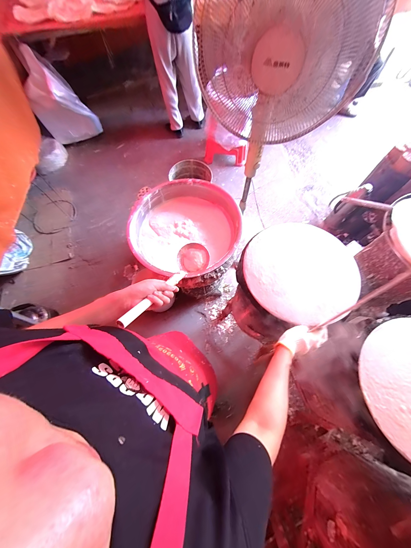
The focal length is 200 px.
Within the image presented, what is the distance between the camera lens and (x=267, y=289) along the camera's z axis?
2.112ft

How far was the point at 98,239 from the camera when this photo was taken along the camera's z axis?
1.782 metres

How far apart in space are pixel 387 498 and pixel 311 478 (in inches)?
13.47

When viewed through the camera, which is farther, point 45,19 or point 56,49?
point 56,49

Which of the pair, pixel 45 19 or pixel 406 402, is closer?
pixel 406 402

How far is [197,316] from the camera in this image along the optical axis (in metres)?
1.500

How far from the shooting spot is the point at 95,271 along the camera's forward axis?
1681 mm

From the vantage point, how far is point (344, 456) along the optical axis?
844mm

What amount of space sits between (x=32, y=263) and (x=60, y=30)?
1.905m

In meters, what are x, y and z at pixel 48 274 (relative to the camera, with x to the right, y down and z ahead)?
(-1.318, 0.001, 1.667)

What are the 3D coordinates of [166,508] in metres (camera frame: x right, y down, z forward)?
(-0.033, 0.201, 0.170)

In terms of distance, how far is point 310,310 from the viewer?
617 mm

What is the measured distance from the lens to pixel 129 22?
5.368 ft

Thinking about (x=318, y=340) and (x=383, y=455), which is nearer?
(x=318, y=340)

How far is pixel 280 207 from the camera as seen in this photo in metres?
1.920

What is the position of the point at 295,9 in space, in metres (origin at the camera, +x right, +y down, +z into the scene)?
(0.208, -0.607, 0.456)

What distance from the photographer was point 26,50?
4.677 ft

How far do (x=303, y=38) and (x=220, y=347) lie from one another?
1.445m

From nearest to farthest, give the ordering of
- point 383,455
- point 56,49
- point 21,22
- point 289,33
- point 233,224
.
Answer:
point 289,33 → point 233,224 → point 383,455 → point 21,22 → point 56,49

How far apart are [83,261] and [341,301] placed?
6.030ft

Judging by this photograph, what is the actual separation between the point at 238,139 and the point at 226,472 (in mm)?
2343

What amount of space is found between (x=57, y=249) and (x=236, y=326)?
165.2 centimetres

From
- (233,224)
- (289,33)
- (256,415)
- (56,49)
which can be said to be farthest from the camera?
(56,49)
